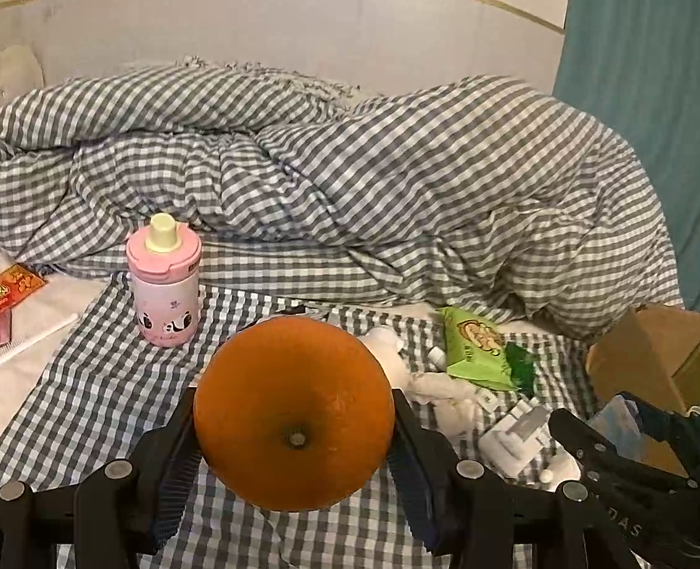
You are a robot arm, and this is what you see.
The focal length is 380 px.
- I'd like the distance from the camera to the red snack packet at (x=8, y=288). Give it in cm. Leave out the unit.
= 41.5
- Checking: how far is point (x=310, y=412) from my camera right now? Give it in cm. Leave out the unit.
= 8.3
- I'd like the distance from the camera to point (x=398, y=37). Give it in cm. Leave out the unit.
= 104.4
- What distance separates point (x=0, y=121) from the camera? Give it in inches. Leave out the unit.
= 12.1
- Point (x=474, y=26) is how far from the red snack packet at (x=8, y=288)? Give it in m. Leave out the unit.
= 1.418
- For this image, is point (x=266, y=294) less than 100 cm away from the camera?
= Yes.
